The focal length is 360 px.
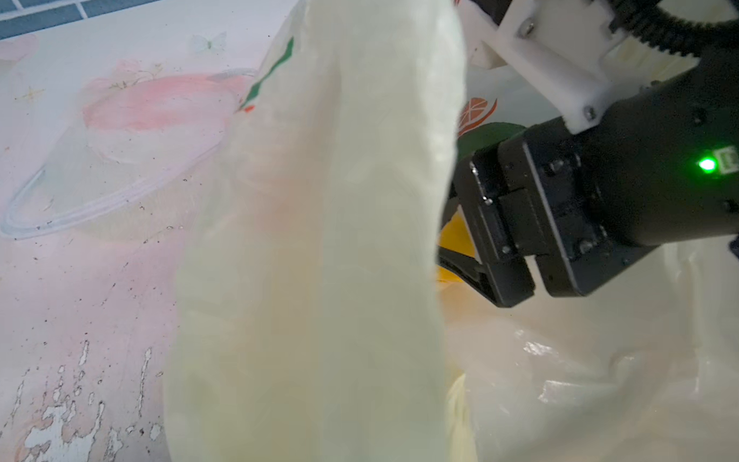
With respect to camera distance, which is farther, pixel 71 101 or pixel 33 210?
pixel 71 101

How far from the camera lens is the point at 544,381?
0.812ft

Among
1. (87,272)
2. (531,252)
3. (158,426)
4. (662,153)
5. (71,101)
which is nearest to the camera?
(662,153)

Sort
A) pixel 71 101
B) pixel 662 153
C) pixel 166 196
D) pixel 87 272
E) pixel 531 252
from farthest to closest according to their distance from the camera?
pixel 71 101
pixel 166 196
pixel 87 272
pixel 531 252
pixel 662 153

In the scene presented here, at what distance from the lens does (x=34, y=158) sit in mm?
316

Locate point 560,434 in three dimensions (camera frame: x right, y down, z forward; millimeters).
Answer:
(120, 122, 241)

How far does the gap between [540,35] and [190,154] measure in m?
0.30

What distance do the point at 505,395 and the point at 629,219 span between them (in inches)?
5.91

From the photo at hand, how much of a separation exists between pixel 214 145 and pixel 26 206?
169mm

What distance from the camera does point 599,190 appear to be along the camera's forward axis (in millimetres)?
136

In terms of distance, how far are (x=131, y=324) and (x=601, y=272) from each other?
28.2 cm

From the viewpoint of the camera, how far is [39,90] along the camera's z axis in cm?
36.2

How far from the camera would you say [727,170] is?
10.7 cm

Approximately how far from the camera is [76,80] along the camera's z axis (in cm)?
37.3

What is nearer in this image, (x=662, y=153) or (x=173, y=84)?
(x=662, y=153)

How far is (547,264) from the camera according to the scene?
13.7cm

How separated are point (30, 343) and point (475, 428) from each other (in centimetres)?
31.1

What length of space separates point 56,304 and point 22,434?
0.278 feet

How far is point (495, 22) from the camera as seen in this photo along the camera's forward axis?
146mm

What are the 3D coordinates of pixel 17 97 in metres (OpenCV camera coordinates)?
(-0.378, -0.134, 0.355)

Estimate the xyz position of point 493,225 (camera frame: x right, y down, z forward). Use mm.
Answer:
(46, -1, 146)

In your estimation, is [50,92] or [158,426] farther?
[50,92]

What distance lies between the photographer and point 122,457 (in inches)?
7.96
